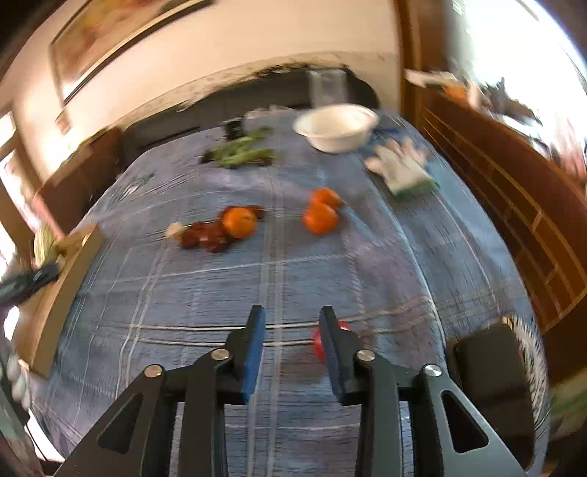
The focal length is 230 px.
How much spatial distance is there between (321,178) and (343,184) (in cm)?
3.8

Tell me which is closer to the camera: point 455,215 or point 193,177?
point 455,215

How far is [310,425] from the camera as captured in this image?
12.2cm

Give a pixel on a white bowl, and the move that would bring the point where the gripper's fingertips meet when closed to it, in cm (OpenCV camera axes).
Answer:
(336,127), offset (9.4, -29.4, 27.4)

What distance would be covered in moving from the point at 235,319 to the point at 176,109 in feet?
5.222

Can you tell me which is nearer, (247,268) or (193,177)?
(247,268)

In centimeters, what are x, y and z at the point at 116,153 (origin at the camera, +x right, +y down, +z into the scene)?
(-142.7, -82.5, 131.6)

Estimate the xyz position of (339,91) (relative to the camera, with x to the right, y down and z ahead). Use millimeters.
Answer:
(112, -365, 406)

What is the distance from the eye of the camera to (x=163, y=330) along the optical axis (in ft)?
0.633

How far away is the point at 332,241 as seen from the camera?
0.773 ft

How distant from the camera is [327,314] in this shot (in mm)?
104

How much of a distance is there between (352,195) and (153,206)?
34.5 cm

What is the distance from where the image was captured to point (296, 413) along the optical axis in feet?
0.425

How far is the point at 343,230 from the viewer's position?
24.2 cm

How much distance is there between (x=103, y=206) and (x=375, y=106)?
4.688 ft

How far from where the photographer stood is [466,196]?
24.7 cm

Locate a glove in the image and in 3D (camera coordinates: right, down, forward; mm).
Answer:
[402,167], at (159, -121, 274)

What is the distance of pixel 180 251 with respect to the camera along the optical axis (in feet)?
0.876

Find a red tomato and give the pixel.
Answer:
[317,343]

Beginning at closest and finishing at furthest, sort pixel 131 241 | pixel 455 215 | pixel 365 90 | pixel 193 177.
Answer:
pixel 455 215 < pixel 131 241 < pixel 193 177 < pixel 365 90
